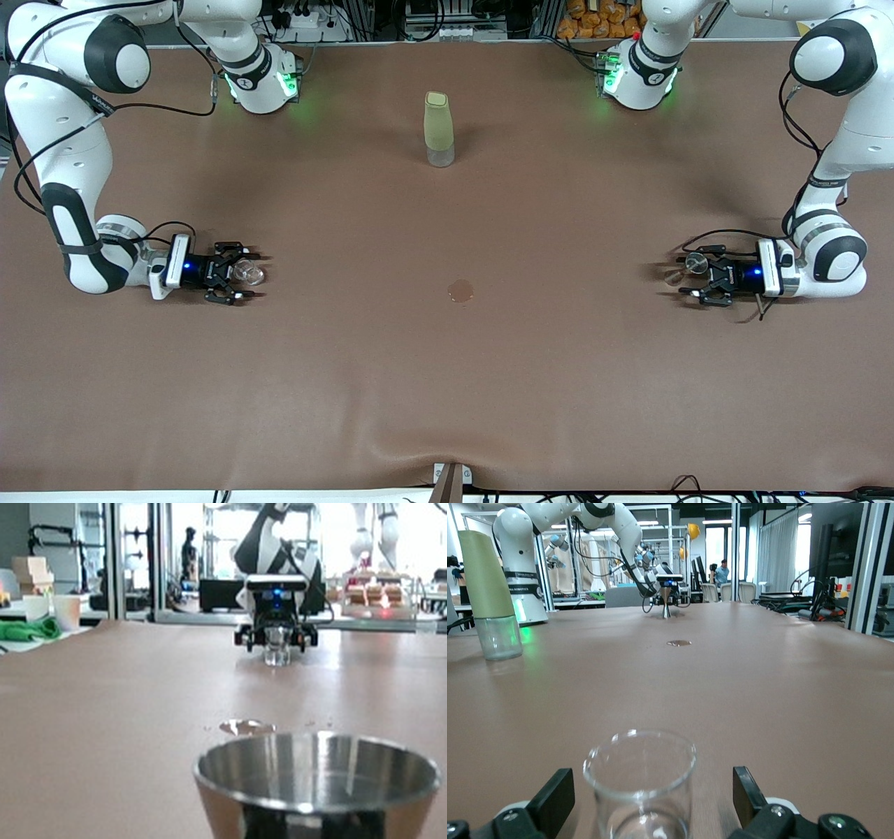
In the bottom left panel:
Along the camera's viewing axis, the spot at (x=94, y=669) is 40.2 inches out.
Of the spot at (x=284, y=566) and the spot at (x=67, y=716), the one sitting further away is the spot at (x=284, y=566).
From the viewpoint of this photo, the spot at (x=159, y=813) is 16.1 inches away.
From the viewpoint of this photo, the spot at (x=151, y=728) is 25.3 inches away.
Looking through the camera, the spot at (x=167, y=713) is about 28.1 inches away.
